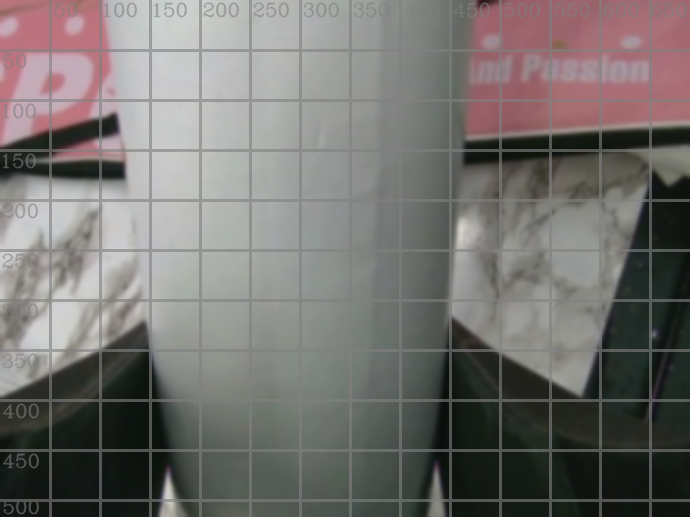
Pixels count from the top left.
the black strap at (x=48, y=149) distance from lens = 17 inches.
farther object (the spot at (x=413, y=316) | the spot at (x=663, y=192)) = The spot at (x=663, y=192).
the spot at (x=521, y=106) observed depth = 13 inches.
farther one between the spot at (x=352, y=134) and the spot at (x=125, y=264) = The spot at (x=125, y=264).
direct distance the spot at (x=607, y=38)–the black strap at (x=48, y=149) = 16 inches.
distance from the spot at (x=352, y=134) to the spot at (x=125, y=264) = 15 inches.
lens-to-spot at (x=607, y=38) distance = 13 inches.
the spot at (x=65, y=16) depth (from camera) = 19 inches.
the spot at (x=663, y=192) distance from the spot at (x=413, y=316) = 13 inches.
